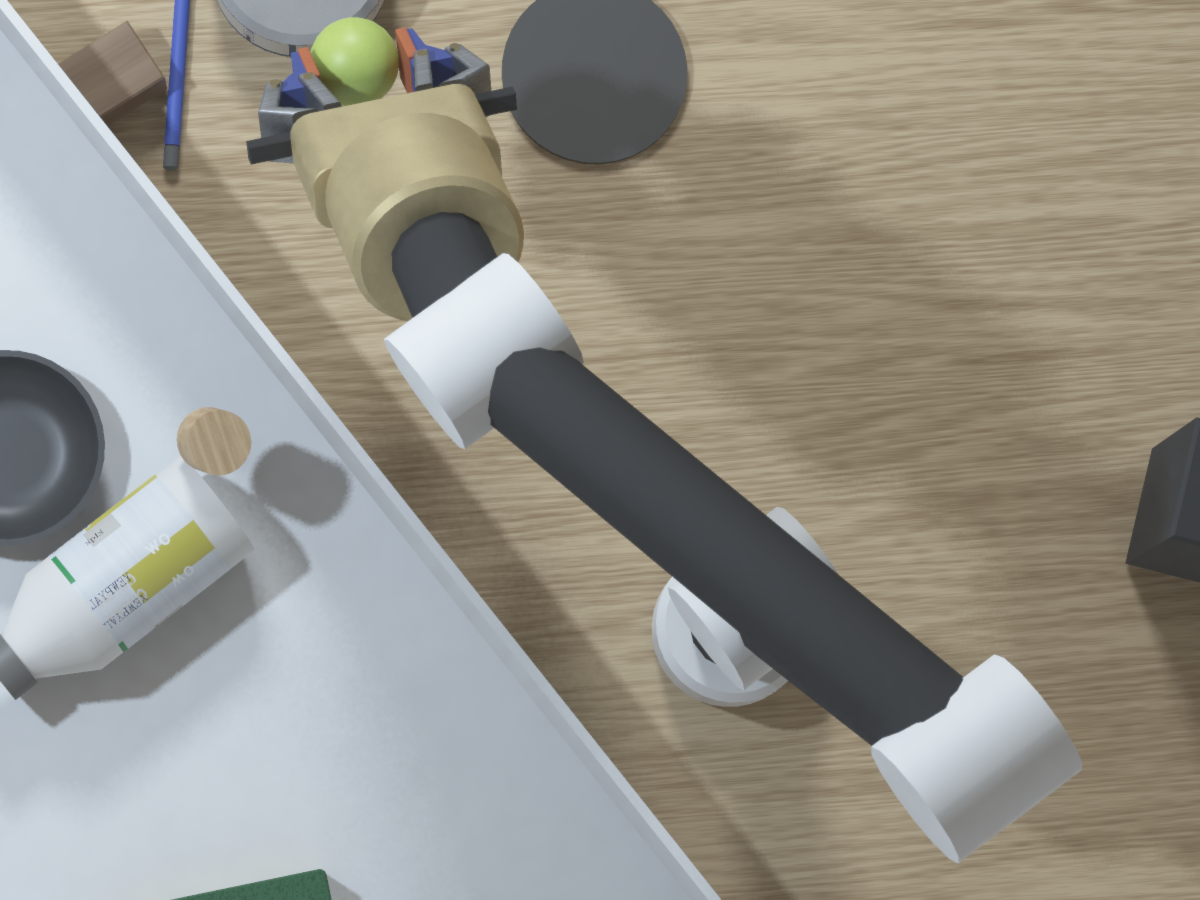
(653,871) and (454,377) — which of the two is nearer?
(454,377)

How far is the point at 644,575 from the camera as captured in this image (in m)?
1.990

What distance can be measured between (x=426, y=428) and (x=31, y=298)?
195mm

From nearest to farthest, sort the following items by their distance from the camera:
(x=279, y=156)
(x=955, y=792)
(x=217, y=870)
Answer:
(x=955, y=792) < (x=279, y=156) < (x=217, y=870)

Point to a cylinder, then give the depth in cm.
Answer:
(214, 441), 191.0 cm

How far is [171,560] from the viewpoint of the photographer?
6.300 ft

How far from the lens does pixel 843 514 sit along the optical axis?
2.000 metres

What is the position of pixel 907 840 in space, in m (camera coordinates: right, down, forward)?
(0.144, 0.183, 1.981)

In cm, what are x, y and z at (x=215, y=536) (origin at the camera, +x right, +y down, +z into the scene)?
(-17.5, 3.9, 192.5)

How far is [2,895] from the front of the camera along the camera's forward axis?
194.8 centimetres

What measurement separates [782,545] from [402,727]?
1.233 ft

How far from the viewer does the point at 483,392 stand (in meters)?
1.684

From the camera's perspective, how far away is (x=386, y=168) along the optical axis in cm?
175.3

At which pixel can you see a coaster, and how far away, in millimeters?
[595, 77], 2017 millimeters

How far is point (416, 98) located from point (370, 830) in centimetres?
35.8

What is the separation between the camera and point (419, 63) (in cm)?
184.6

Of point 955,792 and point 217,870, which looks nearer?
point 955,792

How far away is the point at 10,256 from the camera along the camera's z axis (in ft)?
6.523

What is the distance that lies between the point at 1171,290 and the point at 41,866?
60.1cm
